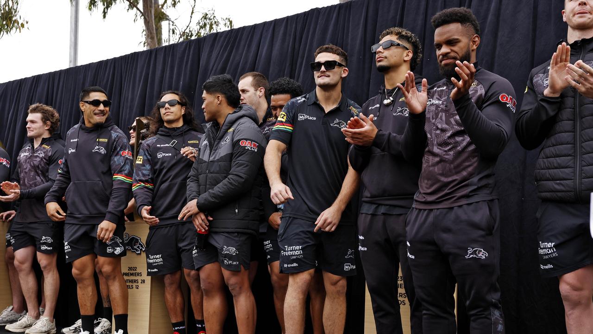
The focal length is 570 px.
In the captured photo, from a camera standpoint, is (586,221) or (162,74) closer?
(586,221)

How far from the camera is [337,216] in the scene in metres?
3.07

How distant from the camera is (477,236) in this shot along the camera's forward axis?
7.54ft

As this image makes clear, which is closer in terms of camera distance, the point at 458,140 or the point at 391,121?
the point at 458,140

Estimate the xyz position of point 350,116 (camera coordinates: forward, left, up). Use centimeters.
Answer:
(330, -31, 29)

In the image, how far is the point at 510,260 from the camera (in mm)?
3332

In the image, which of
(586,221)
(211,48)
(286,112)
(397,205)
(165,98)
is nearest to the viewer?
(586,221)

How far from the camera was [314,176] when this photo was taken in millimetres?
3219

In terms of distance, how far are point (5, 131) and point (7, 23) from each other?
2310 mm

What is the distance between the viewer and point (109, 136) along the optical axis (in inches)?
178

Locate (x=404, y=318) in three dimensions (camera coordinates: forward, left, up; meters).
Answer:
(3.11, -0.59, -0.83)

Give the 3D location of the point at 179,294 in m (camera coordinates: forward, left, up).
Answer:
(4.05, 0.83, -0.91)

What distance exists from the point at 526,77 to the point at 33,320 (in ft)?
14.9

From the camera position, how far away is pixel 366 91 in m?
4.13

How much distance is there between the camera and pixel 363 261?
2834mm

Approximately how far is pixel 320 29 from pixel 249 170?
1600mm

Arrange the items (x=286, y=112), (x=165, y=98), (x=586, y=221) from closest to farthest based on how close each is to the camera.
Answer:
1. (x=586, y=221)
2. (x=286, y=112)
3. (x=165, y=98)

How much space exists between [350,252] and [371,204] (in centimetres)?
44

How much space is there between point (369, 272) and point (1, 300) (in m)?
4.44

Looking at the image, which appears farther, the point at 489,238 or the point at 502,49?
the point at 502,49

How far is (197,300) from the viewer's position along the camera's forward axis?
3.89 m

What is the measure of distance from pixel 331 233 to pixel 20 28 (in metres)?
7.64

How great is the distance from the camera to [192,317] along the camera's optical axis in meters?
4.73
